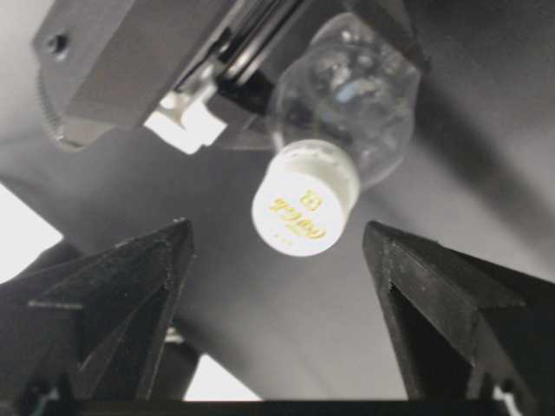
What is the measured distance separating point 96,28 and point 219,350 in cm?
39.4

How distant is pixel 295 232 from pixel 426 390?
0.081 m

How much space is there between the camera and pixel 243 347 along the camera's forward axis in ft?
1.650

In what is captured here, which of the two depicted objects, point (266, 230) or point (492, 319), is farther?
point (266, 230)

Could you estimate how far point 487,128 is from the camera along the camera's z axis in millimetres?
344

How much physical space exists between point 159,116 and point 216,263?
0.197 metres

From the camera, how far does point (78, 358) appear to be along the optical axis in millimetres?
97

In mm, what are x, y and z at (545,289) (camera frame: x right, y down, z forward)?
(46, 13, 95)

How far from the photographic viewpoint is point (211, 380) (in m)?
0.540

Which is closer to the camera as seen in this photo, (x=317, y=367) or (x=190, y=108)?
(x=190, y=108)

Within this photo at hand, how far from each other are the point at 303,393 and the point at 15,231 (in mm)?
298

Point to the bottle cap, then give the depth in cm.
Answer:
[305, 211], 18.5 cm

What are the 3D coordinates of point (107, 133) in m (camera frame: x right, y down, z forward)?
(-0.124, -0.061, 0.422)

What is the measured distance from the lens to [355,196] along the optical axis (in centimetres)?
19.6

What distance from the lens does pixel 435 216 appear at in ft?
1.261

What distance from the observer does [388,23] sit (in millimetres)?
256

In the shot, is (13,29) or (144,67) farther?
(13,29)

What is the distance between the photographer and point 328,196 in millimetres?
180
